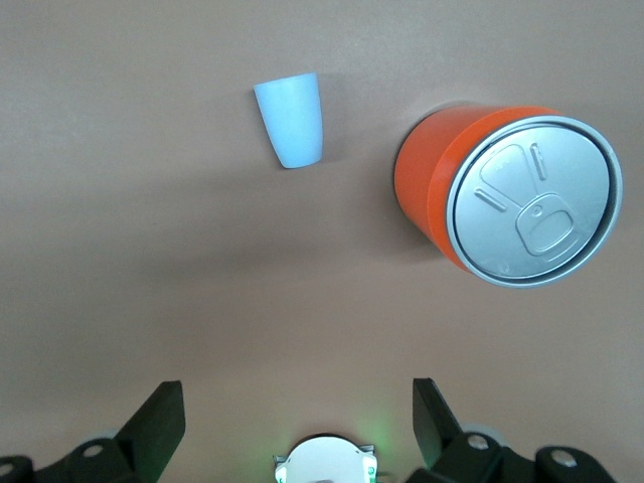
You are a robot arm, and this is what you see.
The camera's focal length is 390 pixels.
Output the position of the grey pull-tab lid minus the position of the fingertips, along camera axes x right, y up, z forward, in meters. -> [0.206, 0.099, 0.193]
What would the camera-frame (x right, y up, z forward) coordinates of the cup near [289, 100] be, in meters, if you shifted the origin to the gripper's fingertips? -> [-0.030, 0.225, 0.285]
